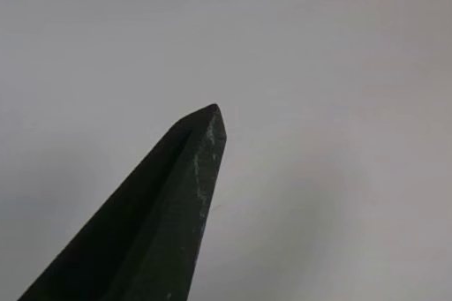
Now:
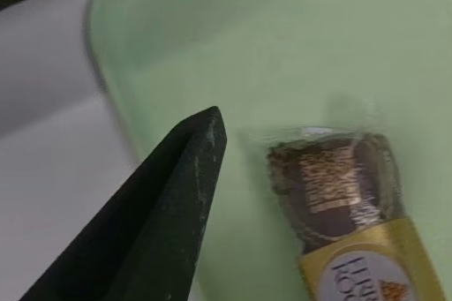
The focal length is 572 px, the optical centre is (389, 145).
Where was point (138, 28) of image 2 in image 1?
out of view
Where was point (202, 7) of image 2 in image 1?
out of view
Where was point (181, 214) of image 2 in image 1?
on the gripper
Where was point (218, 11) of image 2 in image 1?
out of view
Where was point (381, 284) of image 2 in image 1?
out of view
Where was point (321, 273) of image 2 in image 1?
out of view
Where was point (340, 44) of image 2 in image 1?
out of view
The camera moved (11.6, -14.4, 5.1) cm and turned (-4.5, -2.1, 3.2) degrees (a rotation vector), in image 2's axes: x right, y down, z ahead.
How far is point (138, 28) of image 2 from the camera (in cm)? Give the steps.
Same point in image 1: out of view, so can't triangulate
Depth by eye ≈ 22.2 cm
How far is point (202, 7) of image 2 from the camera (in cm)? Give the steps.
Same point in image 1: out of view, so can't triangulate
Depth by eye ≈ 22.6 cm
